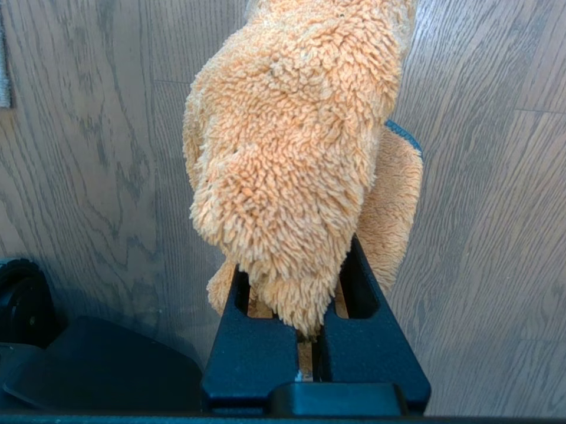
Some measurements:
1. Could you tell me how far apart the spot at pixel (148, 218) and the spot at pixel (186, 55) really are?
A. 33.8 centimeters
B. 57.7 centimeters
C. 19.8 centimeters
C
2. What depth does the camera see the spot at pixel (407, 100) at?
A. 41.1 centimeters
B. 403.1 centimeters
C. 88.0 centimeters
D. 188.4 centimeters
A
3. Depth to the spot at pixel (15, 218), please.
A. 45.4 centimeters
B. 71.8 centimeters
A
